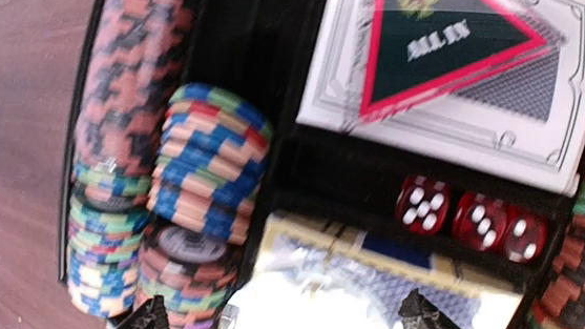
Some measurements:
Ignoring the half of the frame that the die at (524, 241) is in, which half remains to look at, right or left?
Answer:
left
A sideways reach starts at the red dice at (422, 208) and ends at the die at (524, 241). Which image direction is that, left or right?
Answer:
right
